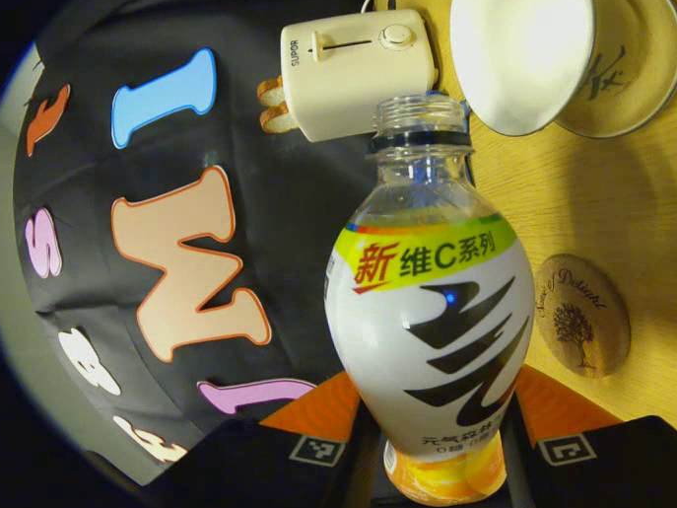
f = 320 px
distance camera to point 350,319: 7.7 cm.
distance camera to point 326,400: 10.2 cm.
point 486,241 → point 350,319 length: 3.9 cm.
point 434,342 camera depth: 6.7 cm.
